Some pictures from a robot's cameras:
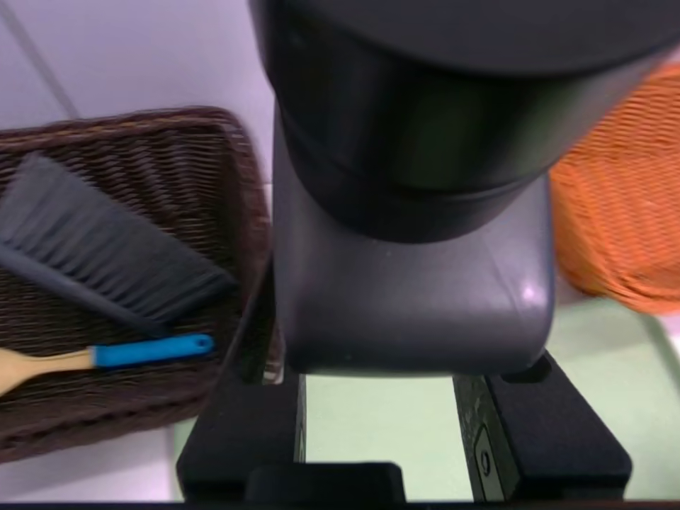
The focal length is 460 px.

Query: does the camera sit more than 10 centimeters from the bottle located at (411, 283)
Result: No.
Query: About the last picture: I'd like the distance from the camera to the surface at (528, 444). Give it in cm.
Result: Somewhere near 7.3 centimeters.
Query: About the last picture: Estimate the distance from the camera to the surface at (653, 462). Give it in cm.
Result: The depth is 32.9 centimeters.
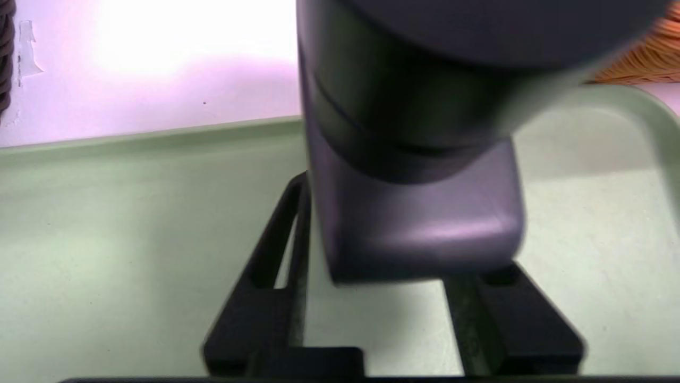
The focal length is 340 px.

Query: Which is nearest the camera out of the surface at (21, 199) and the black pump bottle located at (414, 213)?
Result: Pretty sure it's the black pump bottle located at (414, 213).
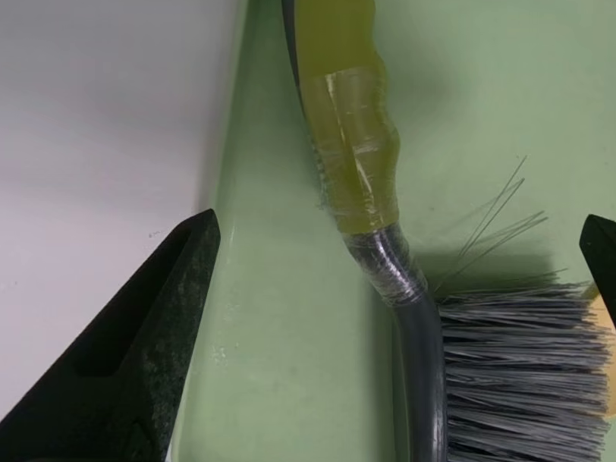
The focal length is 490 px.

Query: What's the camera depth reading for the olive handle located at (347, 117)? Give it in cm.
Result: It's about 15.3 centimeters away.
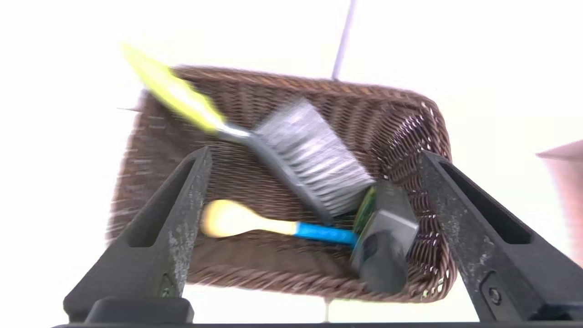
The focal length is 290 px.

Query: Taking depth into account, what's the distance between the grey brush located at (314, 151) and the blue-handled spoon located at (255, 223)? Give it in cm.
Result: approx 10.6 centimeters
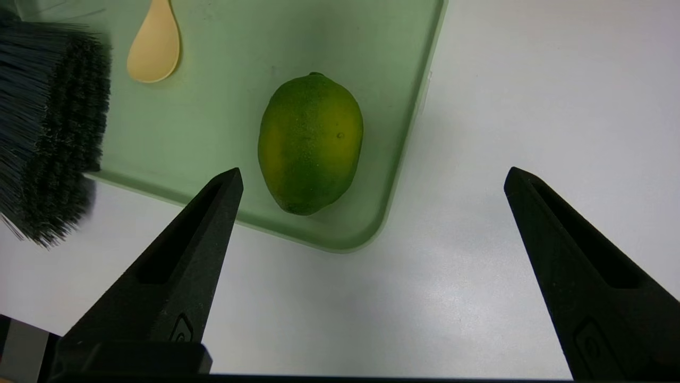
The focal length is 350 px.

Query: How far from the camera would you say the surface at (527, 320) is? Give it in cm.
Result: Somewhere near 23.7 centimeters.
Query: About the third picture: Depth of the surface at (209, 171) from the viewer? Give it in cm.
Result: 19.0 centimeters or so.
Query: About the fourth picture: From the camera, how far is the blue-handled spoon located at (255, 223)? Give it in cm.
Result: I'd say 32.8 centimeters.
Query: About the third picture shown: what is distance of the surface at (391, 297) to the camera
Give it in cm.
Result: It's roughly 16.9 centimeters from the lens.
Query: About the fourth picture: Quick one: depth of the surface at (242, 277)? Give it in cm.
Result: Roughly 23.4 centimeters.
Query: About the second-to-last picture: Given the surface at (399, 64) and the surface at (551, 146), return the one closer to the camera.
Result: I'd say the surface at (399, 64).
